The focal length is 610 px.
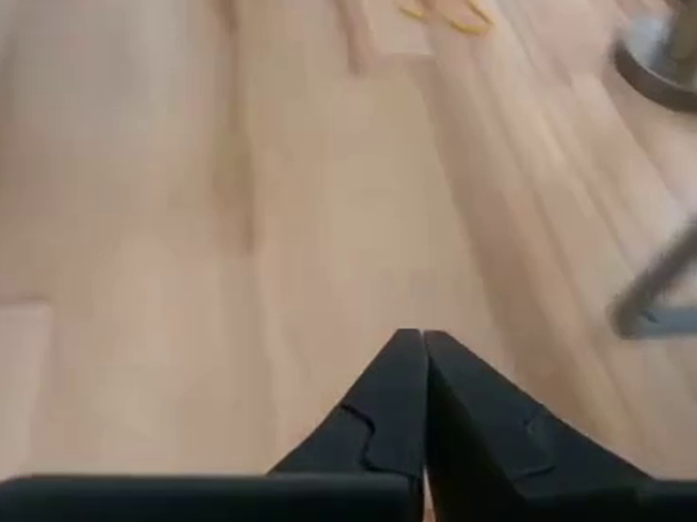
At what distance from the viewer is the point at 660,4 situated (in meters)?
0.509

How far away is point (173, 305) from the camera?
0.888 ft

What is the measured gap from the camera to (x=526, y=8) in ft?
1.551

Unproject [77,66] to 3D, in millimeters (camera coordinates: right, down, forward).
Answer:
(-160, -115, 362)

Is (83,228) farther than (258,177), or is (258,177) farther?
(258,177)

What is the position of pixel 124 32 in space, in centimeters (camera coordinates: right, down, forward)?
(-14.1, -14.5, 38.6)

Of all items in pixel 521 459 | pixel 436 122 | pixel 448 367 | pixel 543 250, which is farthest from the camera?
pixel 436 122

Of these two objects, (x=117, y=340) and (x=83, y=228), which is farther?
(x=83, y=228)

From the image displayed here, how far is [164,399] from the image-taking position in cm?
24.4

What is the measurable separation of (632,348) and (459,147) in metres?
0.153

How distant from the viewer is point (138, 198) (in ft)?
1.006

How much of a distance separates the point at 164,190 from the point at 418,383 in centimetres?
25.9

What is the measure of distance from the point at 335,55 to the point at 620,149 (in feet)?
0.645

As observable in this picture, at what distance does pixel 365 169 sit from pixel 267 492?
0.313 m

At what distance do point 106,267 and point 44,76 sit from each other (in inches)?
5.80

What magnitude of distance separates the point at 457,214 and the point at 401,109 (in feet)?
0.300

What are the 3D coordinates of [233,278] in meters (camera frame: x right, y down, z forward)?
(-0.052, 0.008, 0.282)

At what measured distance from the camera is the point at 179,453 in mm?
232

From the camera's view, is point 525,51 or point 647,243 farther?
point 525,51

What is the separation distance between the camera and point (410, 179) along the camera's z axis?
0.340 m

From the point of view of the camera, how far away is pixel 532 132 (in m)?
0.383

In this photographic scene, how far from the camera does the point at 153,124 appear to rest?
0.340m

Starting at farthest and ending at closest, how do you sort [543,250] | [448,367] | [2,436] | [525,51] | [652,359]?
[525,51]
[543,250]
[652,359]
[2,436]
[448,367]
